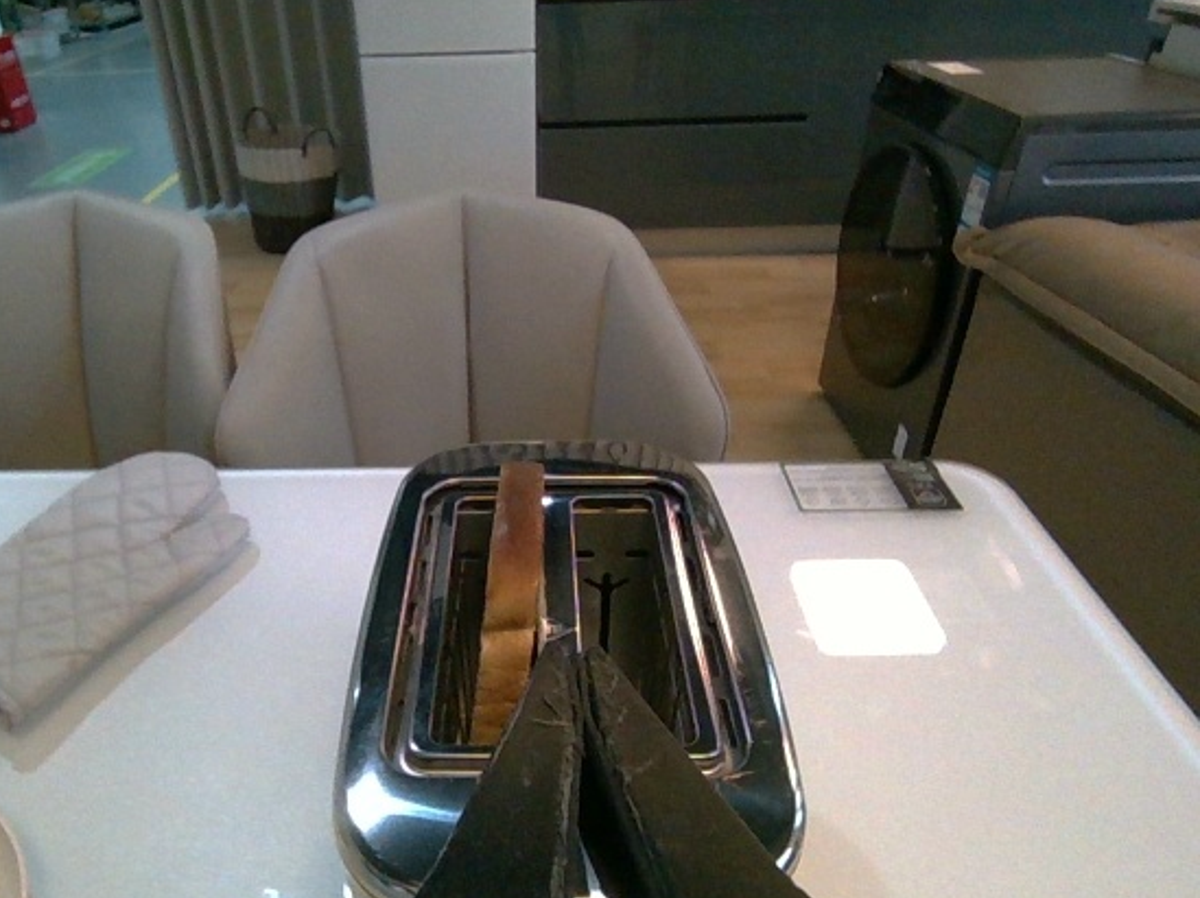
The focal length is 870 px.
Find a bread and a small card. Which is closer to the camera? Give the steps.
Bread: at (506, 591), depth ≈ 31.6 cm
Small card: at (866, 488), depth ≈ 73.4 cm
Compare the depths: 31.6 < 73.4
Answer: bread
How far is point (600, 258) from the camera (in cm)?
88.3
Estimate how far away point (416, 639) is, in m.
0.34
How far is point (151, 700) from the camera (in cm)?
55.7
